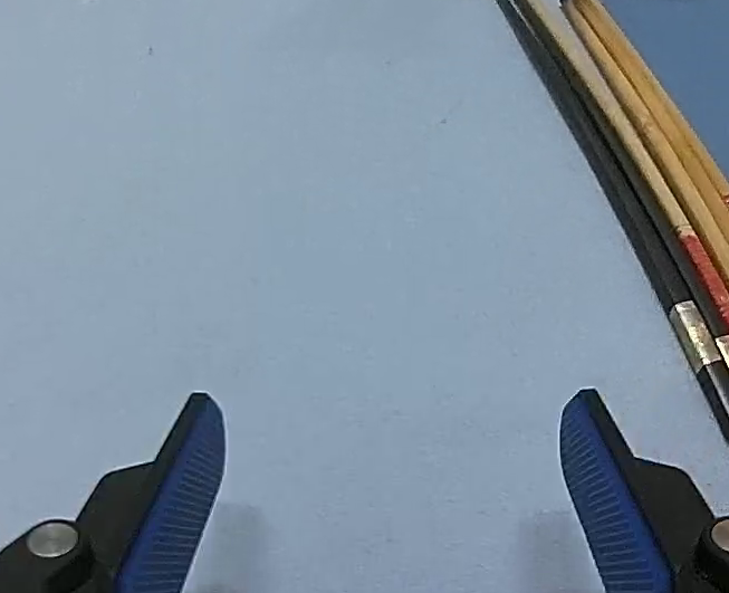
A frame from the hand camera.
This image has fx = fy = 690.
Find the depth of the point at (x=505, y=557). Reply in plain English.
Looking through the camera, the point at (x=505, y=557) is about 13.9 centimetres away.
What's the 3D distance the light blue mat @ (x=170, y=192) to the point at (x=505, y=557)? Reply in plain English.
A string stretched from the light blue mat @ (x=170, y=192) to the point at (x=505, y=557) would measure 14.3 centimetres.
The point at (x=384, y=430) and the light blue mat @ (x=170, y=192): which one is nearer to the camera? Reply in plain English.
Looking at the point at (x=384, y=430) and the light blue mat @ (x=170, y=192), what sits nearer the lens is the point at (x=384, y=430).
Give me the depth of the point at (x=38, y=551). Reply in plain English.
The camera sees the point at (x=38, y=551) at a depth of 7.5 centimetres.
